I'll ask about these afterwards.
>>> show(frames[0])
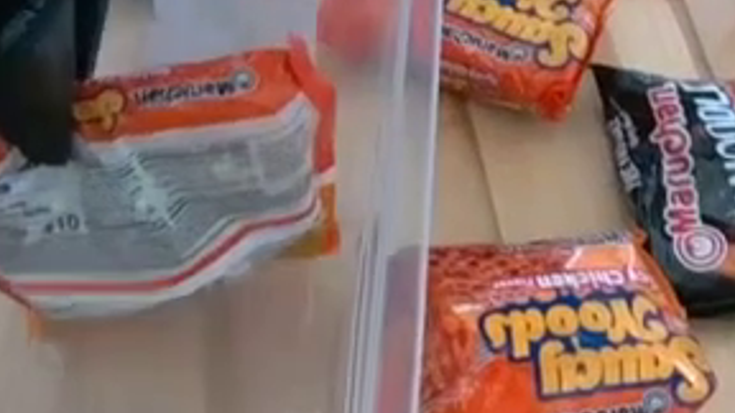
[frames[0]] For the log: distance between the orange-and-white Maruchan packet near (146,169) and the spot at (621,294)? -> 18.3 cm.
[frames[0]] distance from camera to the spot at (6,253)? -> 28.1 cm.
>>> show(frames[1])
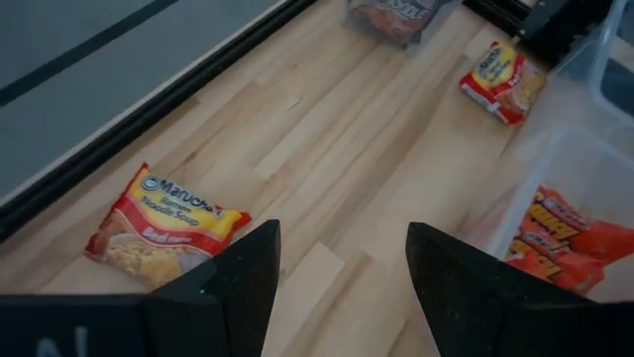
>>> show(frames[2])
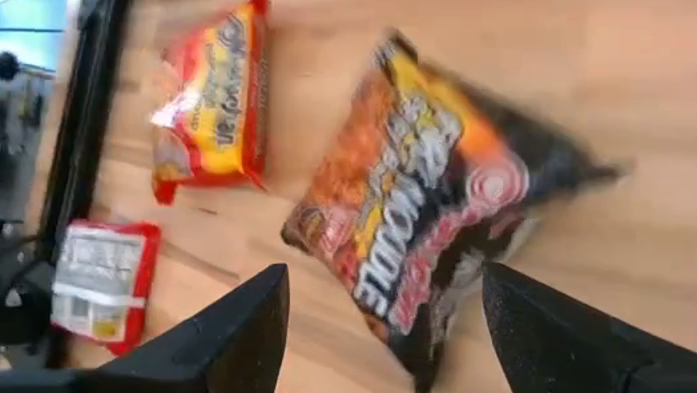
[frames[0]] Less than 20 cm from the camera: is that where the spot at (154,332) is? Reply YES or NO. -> NO.
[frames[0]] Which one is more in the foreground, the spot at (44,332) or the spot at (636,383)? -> The spot at (636,383).
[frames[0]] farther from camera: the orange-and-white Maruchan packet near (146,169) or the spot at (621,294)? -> The spot at (621,294).
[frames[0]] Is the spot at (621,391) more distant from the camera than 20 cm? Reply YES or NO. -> YES.
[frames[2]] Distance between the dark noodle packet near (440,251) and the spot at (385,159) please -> 4.9 cm.
